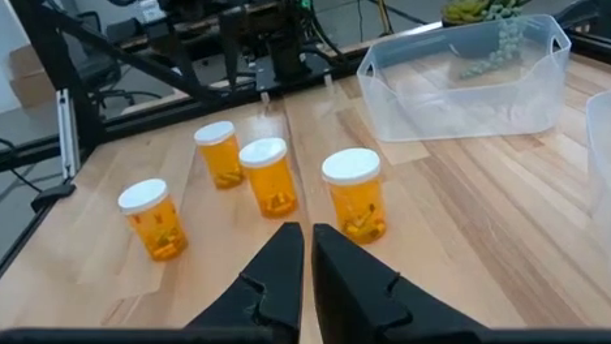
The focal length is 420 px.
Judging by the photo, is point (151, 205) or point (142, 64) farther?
point (142, 64)

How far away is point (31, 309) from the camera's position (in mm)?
368

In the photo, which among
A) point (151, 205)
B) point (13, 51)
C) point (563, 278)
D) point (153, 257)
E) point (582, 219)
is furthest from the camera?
point (13, 51)

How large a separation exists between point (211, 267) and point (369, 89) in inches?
10.00

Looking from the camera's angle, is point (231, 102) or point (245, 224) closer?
point (245, 224)

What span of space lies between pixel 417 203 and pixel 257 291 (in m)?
0.331

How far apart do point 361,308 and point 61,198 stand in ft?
1.974

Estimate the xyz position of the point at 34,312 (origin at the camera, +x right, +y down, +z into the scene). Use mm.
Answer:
(-245, 127, 364)

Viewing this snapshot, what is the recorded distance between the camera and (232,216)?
428 millimetres

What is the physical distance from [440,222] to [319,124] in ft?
0.859

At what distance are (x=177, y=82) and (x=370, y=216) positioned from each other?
485 millimetres

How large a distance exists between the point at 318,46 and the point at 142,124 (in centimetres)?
34.4

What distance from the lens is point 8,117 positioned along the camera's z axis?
411.6 cm

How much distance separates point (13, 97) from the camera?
421.1cm

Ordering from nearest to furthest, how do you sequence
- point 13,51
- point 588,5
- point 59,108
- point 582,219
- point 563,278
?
point 563,278 < point 582,219 < point 588,5 < point 59,108 < point 13,51

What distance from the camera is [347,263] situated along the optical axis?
8.2cm

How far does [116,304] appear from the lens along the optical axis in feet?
1.152

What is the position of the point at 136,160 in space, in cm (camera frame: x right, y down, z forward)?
(-25.5, -1.7, 61.7)

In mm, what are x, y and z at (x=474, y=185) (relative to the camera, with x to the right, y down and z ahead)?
(149, 12, 386)

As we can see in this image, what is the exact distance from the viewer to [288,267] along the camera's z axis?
7.8cm

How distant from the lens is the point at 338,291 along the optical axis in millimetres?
79

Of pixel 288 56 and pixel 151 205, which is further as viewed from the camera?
pixel 288 56

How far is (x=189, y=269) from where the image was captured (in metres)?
0.372
